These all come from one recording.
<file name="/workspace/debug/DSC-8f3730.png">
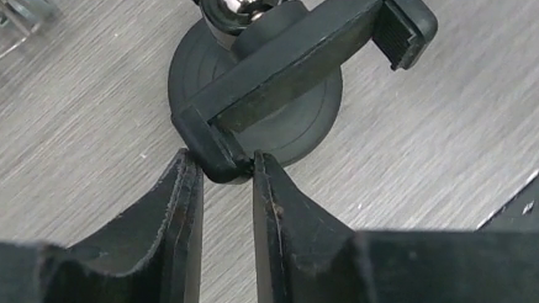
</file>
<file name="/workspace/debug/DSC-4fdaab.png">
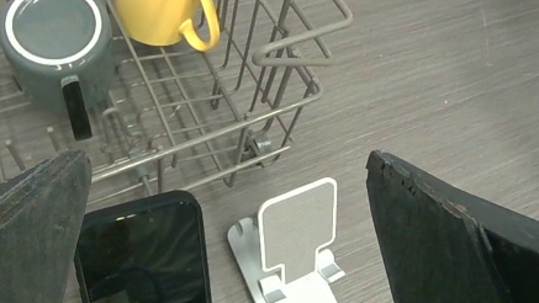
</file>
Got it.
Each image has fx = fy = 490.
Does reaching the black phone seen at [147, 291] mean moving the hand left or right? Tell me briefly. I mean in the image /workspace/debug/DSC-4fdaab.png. That's left.
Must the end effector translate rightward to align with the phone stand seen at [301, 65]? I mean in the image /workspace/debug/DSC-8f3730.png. yes
